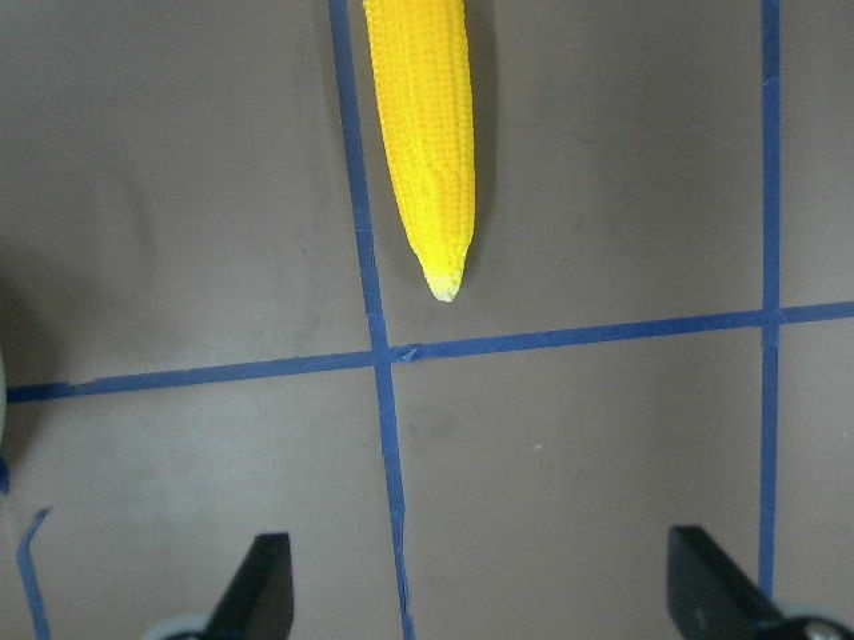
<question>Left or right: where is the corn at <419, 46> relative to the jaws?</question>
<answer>Left.</answer>
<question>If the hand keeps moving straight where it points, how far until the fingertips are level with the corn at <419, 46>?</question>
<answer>15.4 cm.</answer>
